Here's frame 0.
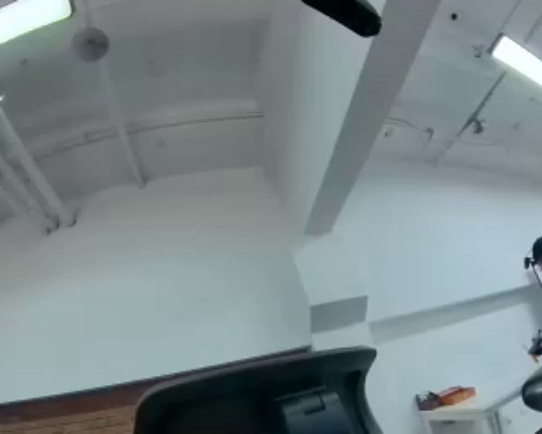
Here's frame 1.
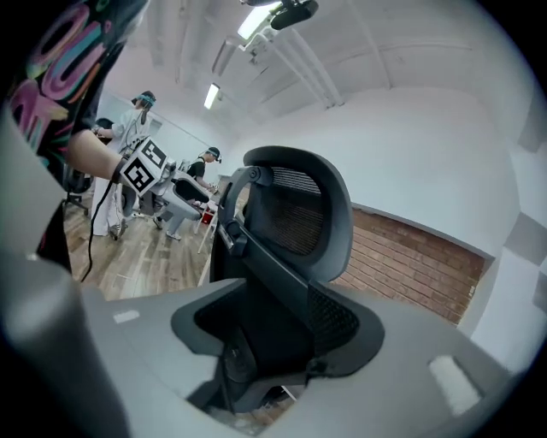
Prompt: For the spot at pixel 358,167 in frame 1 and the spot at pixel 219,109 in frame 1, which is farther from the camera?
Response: The spot at pixel 219,109 in frame 1 is further.

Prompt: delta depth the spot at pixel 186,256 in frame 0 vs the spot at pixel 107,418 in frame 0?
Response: Around 0.73 m, I think.

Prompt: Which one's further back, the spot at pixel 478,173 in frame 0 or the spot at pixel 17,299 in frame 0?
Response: It's the spot at pixel 478,173 in frame 0.

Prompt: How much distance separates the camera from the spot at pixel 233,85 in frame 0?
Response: 2.03 m from the camera.

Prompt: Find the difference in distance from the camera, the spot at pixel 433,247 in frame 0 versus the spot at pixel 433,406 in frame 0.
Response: Estimated 0.82 m.

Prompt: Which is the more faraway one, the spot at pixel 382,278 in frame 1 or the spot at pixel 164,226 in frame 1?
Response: Looks like the spot at pixel 164,226 in frame 1.

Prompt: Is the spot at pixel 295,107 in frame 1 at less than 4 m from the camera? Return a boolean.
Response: true

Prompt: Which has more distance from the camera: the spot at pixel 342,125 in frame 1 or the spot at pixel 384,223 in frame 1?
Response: The spot at pixel 342,125 in frame 1 lies farther out.

